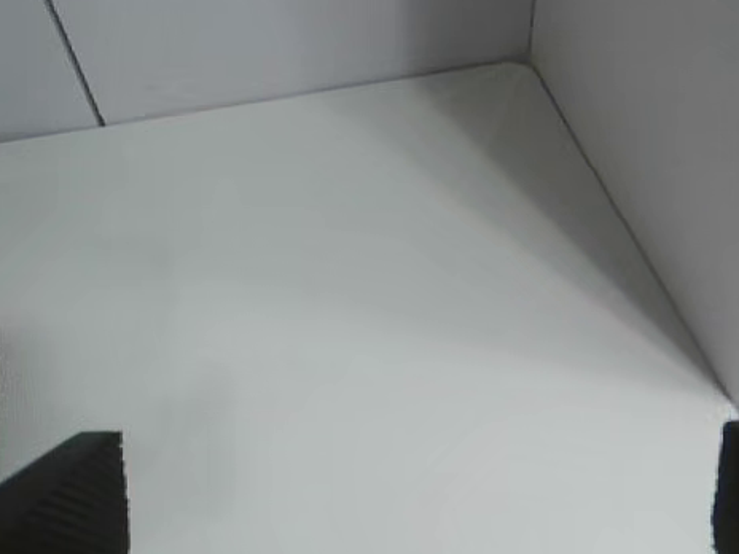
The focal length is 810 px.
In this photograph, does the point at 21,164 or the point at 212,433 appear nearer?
the point at 212,433

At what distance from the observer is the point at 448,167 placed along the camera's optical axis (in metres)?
0.662

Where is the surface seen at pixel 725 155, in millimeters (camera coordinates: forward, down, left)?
(452, -68, -200)

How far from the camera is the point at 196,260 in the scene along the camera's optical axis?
23.31 inches

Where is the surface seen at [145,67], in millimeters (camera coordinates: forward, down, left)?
(705, -178, 189)

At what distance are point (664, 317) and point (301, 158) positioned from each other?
31.4cm

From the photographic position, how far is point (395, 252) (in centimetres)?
59.1

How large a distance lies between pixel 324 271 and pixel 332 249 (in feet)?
0.080

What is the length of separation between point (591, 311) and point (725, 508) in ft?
1.435

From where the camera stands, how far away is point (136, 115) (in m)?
0.734

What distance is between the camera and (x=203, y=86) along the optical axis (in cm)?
72.9

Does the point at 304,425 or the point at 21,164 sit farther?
the point at 21,164

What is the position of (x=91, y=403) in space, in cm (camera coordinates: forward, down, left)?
(50.4, 7.6, 16.7)

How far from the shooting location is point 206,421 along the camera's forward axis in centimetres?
49.1

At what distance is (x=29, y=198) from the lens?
2.126 ft

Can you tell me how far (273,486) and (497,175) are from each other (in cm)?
31.9

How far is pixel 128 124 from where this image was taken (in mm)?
725

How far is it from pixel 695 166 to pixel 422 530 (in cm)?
26.9

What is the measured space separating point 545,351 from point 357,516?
164mm

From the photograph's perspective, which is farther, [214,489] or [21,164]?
[21,164]

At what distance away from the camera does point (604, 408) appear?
48.7cm
